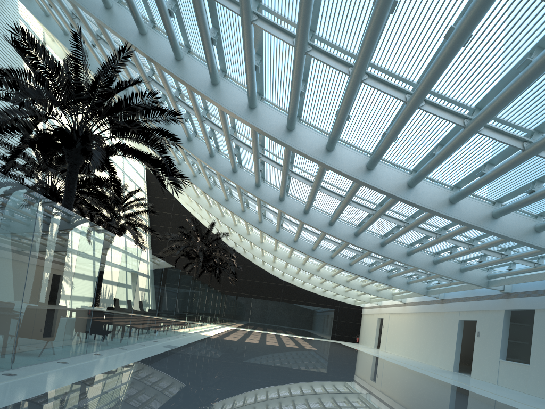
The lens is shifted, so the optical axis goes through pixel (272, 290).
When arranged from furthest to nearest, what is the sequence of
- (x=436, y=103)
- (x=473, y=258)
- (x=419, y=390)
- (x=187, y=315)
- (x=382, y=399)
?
(x=187, y=315), (x=473, y=258), (x=419, y=390), (x=382, y=399), (x=436, y=103)

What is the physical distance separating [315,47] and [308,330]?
33.1 m

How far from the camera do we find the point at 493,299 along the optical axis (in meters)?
17.2

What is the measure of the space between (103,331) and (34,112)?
509 cm

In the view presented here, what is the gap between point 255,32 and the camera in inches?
313

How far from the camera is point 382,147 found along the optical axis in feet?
28.5

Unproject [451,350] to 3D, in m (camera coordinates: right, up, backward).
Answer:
(7.86, -2.63, -20.41)

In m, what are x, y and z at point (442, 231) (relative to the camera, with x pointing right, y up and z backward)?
(4.77, 1.66, -13.05)

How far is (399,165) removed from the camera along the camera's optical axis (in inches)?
395

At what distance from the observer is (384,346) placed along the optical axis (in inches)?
1255

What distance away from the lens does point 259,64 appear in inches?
343

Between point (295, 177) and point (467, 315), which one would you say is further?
point (467, 315)

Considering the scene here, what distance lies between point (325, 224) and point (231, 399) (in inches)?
396

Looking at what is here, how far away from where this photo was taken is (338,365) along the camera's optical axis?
1603 centimetres

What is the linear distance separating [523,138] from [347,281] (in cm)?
2125

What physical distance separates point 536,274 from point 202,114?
34.3ft

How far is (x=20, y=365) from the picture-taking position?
23.3 feet

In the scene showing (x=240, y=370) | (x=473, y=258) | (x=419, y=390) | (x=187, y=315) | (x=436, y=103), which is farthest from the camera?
(x=187, y=315)

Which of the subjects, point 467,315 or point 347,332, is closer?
point 467,315

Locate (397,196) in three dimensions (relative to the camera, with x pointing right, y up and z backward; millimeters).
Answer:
(2682, 2025, -9931)

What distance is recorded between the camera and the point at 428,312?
24.0 meters

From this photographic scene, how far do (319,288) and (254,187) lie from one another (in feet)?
81.7
